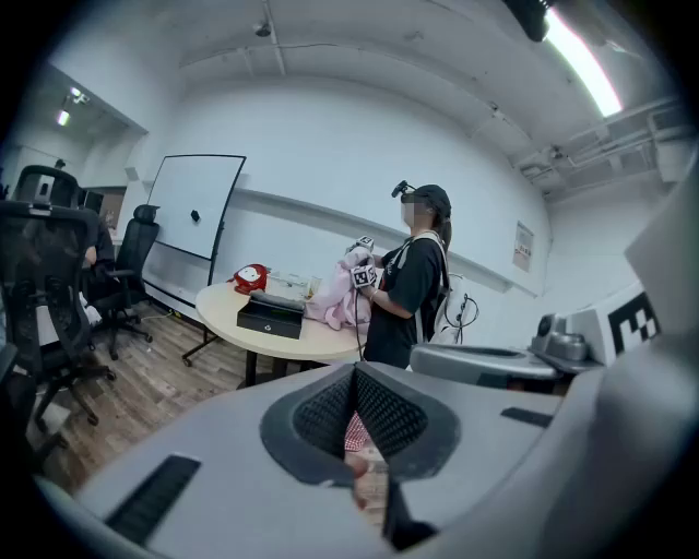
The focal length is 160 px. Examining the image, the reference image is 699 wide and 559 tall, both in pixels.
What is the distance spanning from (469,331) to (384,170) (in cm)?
180.5

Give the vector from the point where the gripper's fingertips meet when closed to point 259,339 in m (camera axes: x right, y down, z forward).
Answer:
(-0.308, 0.144, 0.375)

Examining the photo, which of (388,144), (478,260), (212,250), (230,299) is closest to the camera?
(230,299)

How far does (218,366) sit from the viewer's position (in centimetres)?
103.7

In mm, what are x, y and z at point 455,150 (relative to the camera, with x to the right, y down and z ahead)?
(1099, -1351, 1284)

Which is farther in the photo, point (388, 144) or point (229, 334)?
point (388, 144)

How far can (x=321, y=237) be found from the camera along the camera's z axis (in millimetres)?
1385

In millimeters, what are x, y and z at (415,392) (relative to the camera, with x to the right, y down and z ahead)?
(30, 52, 64)

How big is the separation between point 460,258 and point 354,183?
1183 mm

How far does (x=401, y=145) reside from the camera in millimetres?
1243

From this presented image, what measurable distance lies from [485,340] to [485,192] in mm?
1652

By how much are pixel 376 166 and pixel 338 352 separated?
143.1cm

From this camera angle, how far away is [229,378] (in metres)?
0.981

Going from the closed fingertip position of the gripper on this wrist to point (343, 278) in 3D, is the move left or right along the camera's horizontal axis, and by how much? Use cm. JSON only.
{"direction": "left", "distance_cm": 4.1}

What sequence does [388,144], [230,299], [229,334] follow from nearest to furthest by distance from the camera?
1. [229,334]
2. [230,299]
3. [388,144]

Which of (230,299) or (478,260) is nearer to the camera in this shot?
(230,299)

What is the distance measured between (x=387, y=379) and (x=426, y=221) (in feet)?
2.514

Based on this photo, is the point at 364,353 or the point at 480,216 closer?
the point at 364,353

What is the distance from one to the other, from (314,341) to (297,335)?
0.230ft

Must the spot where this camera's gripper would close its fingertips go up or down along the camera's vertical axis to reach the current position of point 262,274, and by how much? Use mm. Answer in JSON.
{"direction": "up", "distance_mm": 81}

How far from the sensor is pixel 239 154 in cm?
113.5

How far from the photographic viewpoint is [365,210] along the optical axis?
1265 millimetres

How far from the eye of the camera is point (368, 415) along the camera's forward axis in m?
0.083

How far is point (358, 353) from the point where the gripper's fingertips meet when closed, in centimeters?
61.8

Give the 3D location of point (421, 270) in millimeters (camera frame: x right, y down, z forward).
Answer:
(265, -34, 593)

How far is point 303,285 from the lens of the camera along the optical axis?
2.993 feet

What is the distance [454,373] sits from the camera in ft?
0.320
